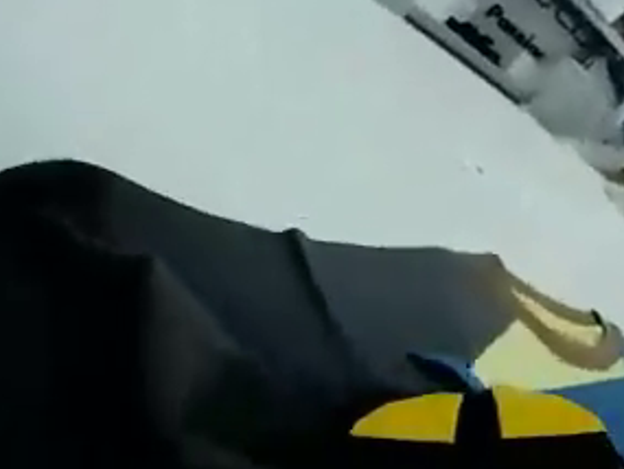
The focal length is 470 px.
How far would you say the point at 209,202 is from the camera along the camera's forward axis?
0.593 ft

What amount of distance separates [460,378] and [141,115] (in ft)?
0.559

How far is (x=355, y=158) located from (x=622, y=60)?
3007 millimetres

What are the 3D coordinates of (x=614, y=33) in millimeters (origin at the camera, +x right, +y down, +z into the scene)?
(1439, -997, 1775)

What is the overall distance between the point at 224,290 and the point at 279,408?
40 mm

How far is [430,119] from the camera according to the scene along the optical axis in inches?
17.43

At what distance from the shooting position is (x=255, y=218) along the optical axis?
19.1 centimetres

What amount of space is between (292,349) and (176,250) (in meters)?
0.047

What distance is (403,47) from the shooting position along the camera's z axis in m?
0.654

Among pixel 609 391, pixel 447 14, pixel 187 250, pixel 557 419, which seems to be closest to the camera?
pixel 557 419

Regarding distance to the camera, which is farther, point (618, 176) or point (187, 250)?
point (618, 176)

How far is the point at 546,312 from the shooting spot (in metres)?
0.263

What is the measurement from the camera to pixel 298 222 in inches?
8.11

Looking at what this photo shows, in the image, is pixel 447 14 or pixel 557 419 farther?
pixel 447 14

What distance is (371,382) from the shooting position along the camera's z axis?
0.152 metres

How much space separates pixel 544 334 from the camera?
0.789ft

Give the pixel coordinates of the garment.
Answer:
(88,382)

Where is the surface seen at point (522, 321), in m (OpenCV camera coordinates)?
(0.114, 0.051, 0.238)
